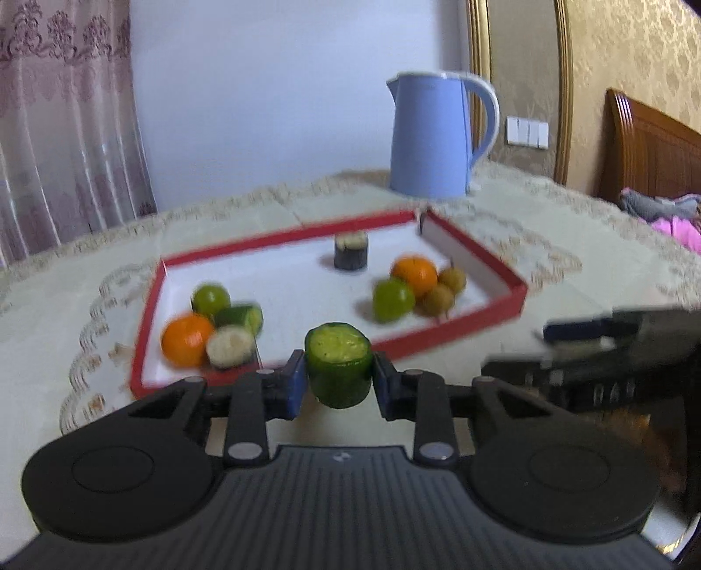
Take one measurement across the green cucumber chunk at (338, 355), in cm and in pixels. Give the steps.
Physical span ≈ 3.8 cm
Opposite edges: (337, 322), (342, 408)
Apparent span = √((342 - 337)² + (408 - 322)²) = 86 px
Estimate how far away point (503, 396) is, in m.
0.081
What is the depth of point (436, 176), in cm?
51.9
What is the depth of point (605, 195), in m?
0.968
